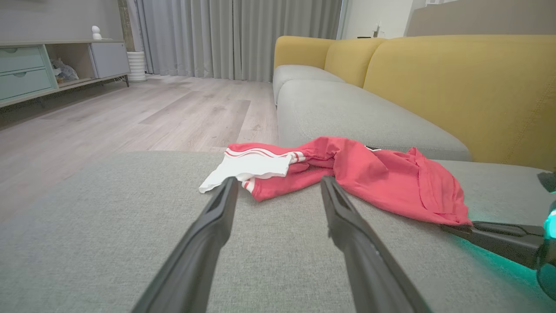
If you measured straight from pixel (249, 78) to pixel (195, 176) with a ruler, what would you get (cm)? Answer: 346.5cm
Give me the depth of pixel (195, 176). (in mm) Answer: 319mm
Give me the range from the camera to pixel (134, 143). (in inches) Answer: 47.6in
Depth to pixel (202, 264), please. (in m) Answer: 0.065m
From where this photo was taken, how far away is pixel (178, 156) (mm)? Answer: 392mm
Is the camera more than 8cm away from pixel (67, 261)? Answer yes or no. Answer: Yes
